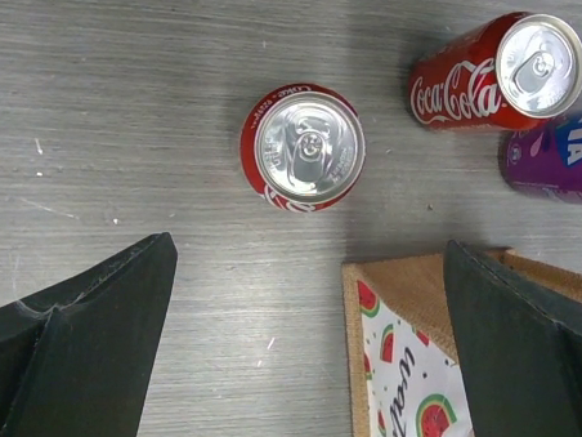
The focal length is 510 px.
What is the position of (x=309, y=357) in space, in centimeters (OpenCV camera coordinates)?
(1.4, 10.2, 37.7)

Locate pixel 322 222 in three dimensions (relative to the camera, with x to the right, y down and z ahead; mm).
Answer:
(23, 3, 365)

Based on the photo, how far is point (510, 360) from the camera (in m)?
0.100

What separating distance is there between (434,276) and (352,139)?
0.137m

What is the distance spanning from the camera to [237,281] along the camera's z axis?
0.361m

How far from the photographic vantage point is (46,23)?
1.045 ft

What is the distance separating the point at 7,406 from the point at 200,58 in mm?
296

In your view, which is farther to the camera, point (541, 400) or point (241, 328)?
point (241, 328)

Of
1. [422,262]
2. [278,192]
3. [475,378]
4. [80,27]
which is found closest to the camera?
[475,378]

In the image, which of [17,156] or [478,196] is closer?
[17,156]

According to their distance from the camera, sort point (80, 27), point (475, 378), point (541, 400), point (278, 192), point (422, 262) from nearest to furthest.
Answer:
point (541, 400) → point (475, 378) → point (278, 192) → point (80, 27) → point (422, 262)

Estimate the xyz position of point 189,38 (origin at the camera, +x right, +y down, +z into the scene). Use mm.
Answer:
(-67, -120, 333)

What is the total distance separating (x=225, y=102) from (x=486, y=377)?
27.1 centimetres

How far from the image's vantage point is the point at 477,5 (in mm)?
360

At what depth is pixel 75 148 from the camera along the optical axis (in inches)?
13.06

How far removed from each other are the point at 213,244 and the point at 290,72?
0.428ft

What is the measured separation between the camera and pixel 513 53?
0.251 meters

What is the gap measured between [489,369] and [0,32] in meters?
0.339

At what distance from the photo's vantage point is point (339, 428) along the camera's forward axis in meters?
0.389

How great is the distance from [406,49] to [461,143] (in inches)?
3.22

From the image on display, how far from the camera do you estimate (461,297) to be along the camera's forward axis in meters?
0.131

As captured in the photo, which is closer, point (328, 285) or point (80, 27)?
point (80, 27)

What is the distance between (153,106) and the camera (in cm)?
33.6
